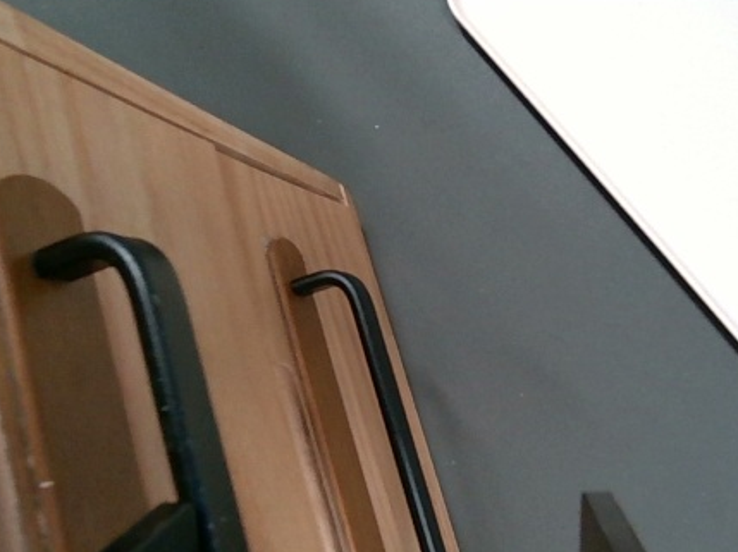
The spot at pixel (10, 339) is 289 millimetres above the table.
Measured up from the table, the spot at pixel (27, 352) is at 287 millimetres.
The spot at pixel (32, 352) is 286 millimetres above the table.
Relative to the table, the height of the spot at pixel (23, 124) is 270 millimetres.
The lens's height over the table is 405 millimetres.
